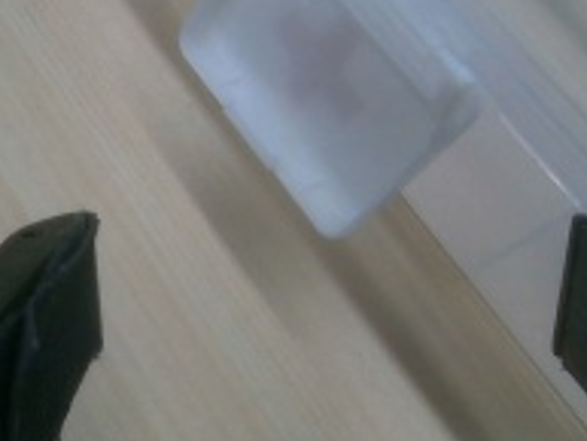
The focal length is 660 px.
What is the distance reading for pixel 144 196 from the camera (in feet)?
0.698

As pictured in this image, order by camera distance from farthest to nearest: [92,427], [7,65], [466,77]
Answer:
[7,65]
[92,427]
[466,77]

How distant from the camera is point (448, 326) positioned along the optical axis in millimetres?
208

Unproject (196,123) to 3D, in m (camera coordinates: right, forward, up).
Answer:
(-0.033, 0.219, 0.033)

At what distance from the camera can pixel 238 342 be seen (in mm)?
204

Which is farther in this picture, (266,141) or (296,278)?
(296,278)

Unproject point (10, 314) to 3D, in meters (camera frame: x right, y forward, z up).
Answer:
(-0.031, 0.070, -0.010)

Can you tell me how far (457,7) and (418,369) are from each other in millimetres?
118

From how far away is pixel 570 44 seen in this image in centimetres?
23.4

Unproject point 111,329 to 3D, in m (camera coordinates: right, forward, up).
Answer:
(-0.056, 0.202, -0.034)

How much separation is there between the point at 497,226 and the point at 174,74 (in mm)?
118

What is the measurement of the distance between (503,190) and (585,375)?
13.0 centimetres

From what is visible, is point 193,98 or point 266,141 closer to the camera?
point 266,141

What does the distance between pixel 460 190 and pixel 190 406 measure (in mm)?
110

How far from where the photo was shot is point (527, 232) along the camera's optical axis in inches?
8.52

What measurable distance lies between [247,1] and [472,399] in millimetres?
133

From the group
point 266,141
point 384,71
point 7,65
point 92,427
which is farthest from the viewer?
point 7,65

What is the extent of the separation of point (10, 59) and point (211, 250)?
0.097 metres

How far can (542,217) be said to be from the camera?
0.218m

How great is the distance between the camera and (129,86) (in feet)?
0.726

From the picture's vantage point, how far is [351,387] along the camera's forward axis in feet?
0.663

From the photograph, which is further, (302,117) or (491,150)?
(491,150)

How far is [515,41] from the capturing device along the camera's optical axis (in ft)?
0.764
